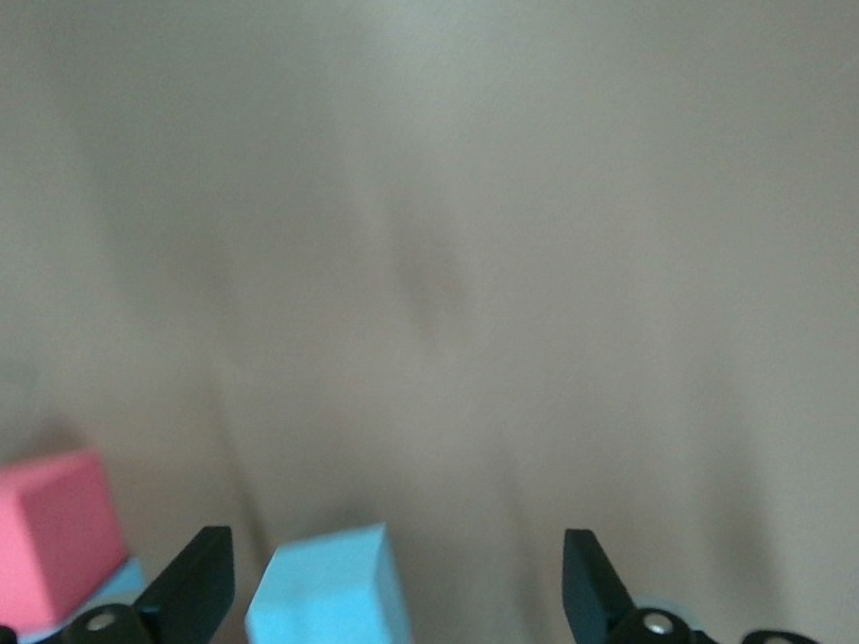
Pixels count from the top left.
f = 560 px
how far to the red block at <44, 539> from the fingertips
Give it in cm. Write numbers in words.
eighteen centimetres
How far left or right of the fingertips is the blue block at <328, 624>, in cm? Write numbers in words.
left by three centimetres
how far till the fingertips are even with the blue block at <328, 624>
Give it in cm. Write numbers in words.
five centimetres
